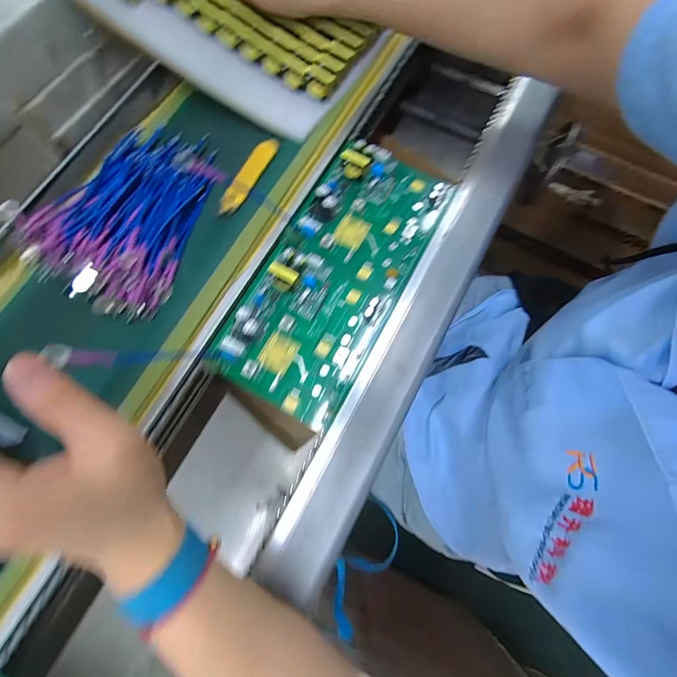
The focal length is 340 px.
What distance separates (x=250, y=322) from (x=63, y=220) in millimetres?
190

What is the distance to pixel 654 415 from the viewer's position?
0.149m

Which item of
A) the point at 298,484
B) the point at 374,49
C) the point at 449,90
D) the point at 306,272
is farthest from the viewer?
the point at 449,90

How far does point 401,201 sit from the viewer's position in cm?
32.7

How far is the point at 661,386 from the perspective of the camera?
164mm

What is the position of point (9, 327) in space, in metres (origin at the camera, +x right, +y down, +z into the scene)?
(-0.299, -0.010, 0.306)

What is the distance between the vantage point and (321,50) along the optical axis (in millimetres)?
322

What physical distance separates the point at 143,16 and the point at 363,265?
0.324m

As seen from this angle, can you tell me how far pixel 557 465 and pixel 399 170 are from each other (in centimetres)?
28.3

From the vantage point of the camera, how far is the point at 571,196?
462 mm

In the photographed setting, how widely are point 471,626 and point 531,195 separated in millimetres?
964

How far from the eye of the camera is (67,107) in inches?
14.69

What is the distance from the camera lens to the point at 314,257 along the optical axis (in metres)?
0.306

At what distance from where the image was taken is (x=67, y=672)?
0.329 meters

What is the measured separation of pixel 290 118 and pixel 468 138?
0.251 meters

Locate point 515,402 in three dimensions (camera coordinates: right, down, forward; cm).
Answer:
(13.6, 4.9, 26.3)

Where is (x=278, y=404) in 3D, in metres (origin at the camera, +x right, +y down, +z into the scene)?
(-0.049, 0.054, 0.278)

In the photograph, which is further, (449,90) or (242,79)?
(449,90)

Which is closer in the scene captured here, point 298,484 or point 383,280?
point 298,484

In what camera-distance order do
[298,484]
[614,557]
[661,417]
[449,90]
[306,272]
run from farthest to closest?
[449,90]
[306,272]
[298,484]
[614,557]
[661,417]

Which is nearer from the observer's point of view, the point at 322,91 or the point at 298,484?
the point at 298,484

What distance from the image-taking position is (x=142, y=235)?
29.0 centimetres

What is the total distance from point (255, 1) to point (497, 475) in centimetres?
47.4
